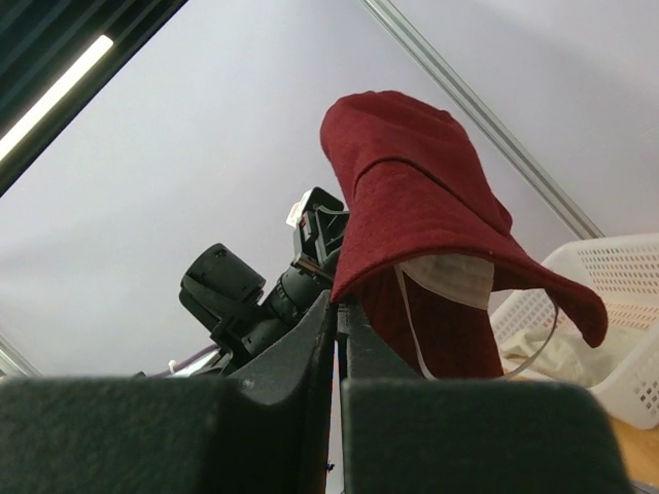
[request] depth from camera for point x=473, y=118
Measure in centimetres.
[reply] 84.9 cm
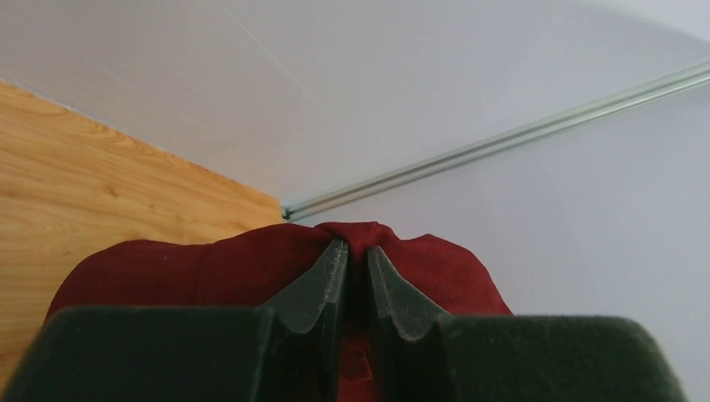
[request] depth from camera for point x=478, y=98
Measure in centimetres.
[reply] 60.3 cm
